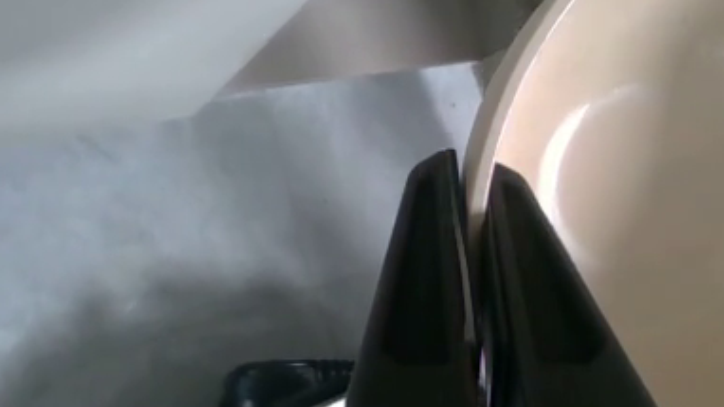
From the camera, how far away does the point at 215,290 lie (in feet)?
2.52

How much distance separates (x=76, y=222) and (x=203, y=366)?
21.7 centimetres

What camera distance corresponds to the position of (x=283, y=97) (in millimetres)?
828

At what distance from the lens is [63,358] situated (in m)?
0.69

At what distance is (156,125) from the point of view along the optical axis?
0.76 metres

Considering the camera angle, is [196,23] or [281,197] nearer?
[196,23]

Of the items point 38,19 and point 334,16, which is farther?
point 334,16

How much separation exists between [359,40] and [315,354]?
40.1cm

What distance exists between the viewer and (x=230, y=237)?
781 millimetres

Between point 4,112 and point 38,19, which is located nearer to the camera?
point 38,19

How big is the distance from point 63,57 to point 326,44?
1.246 ft

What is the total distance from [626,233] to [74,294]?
2.203 ft

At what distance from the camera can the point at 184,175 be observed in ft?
2.51

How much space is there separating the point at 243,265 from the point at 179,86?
1.053ft

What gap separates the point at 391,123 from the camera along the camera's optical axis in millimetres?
900

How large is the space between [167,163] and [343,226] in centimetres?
23.8

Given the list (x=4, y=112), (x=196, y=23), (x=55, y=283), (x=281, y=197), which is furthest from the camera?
(x=281, y=197)

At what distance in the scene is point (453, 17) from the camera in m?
0.81

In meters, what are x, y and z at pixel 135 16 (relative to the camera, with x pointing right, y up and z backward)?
(-0.118, 0.098, -0.335)

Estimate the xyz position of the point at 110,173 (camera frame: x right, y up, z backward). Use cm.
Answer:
(-28.3, 3.4, -72.8)

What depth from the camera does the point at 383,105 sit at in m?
0.90

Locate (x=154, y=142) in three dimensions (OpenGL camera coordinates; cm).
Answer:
(-24.3, 7.1, -75.3)

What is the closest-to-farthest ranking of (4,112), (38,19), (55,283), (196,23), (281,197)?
(38,19), (196,23), (4,112), (55,283), (281,197)
